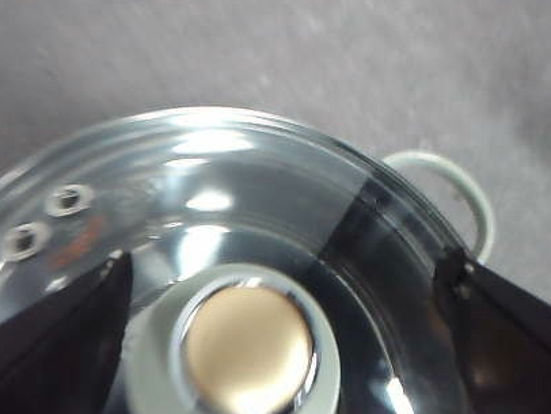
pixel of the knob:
(246, 356)
